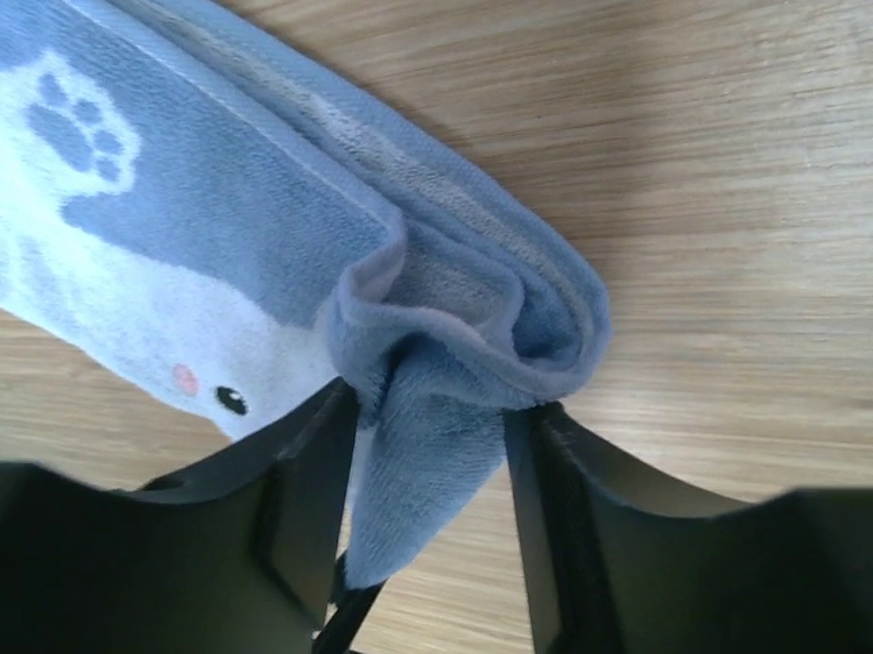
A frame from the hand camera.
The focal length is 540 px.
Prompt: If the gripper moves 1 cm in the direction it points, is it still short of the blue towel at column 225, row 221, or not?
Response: Yes.

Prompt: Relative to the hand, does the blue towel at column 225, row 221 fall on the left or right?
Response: left

